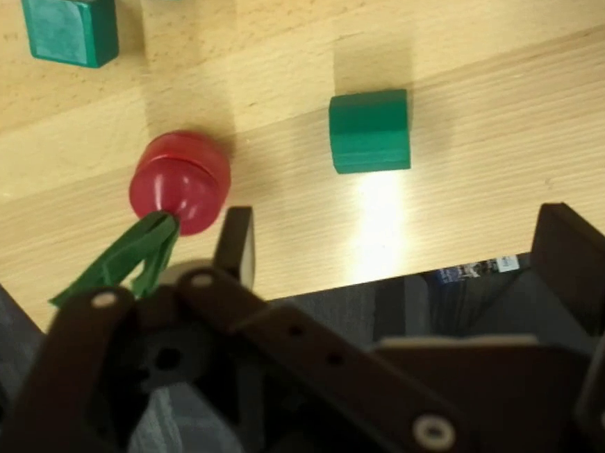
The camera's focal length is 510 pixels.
The real-world width of the green hexagonal block is close to 1.4 inches.
A straight line from the green hexagonal block near (x=370, y=132) to the small dark-red fruit near (x=182, y=179) would be 3.7 inches long.
